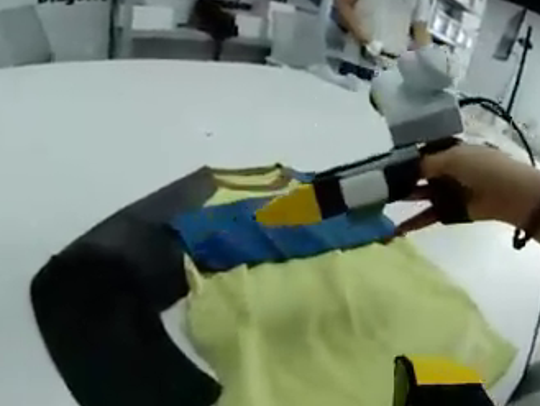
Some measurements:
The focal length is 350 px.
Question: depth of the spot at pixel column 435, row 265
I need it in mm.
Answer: Roughly 441 millimeters from the viewpoint.

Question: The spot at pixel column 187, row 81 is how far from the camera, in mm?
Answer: 864 millimeters, roughly.

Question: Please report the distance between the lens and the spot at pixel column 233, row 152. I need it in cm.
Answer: The spot at pixel column 233, row 152 sits about 56.2 centimeters away.

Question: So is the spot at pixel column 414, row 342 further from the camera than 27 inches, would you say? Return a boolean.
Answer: false

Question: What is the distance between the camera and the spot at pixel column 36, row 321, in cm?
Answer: Roughly 22.6 centimeters.

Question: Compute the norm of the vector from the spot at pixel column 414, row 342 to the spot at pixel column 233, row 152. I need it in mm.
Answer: roughly 393 millimeters

